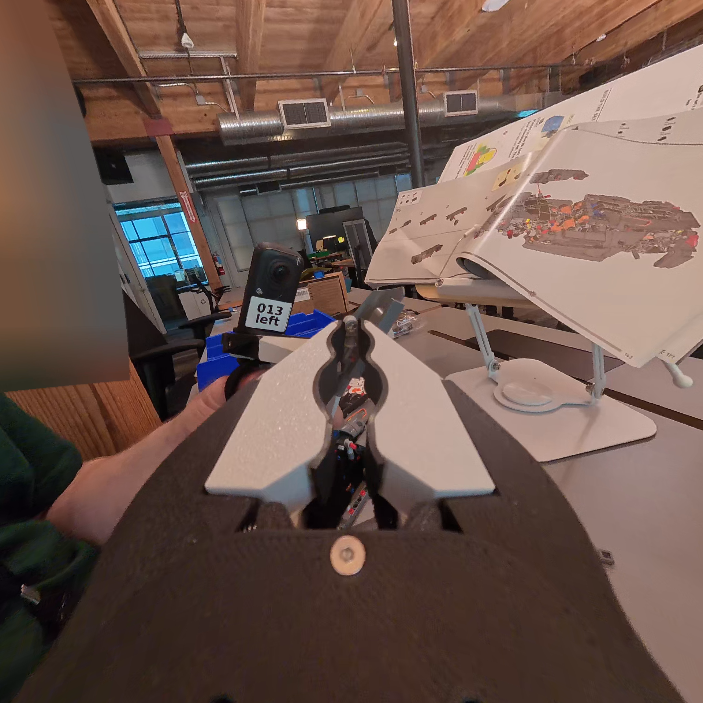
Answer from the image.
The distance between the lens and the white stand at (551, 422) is 0.4 m.
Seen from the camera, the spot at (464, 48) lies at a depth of 4.5 m.
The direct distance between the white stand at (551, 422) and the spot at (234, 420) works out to 0.4 m.
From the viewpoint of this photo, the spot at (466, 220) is 0.4 m away.
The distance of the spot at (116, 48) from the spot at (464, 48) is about 4.6 m.
